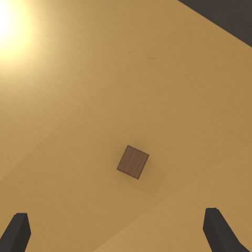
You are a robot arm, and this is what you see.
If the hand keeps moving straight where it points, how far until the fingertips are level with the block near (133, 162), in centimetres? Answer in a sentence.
The approach-axis offset between the TCP and the block near (133, 162) is 8.5 centimetres.
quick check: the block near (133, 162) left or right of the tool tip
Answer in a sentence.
Relative to the end effector, the block near (133, 162) falls on the right.
